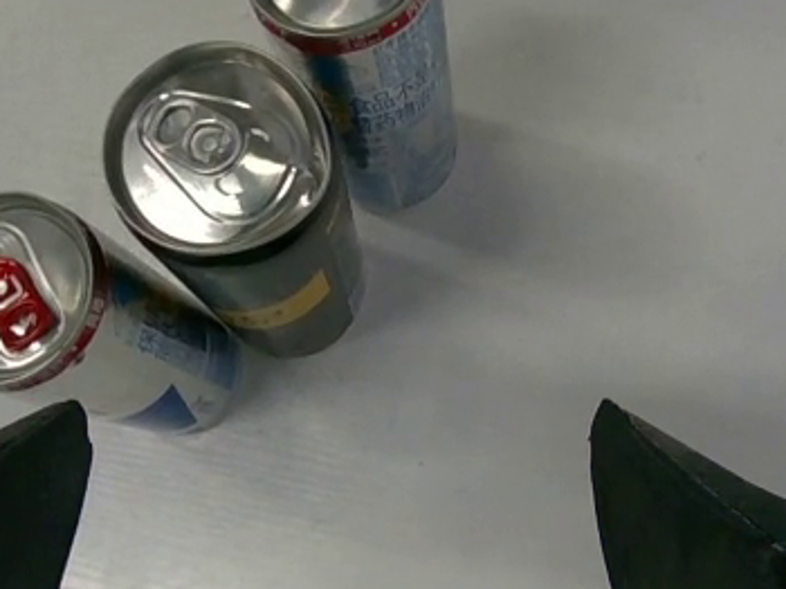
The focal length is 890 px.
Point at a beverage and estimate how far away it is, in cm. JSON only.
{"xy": [221, 167], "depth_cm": 20.7}
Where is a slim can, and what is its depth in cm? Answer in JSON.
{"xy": [21, 302], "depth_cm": 22.4}
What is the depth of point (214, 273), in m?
0.21
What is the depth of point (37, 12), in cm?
40.0
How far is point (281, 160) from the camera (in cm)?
20.7
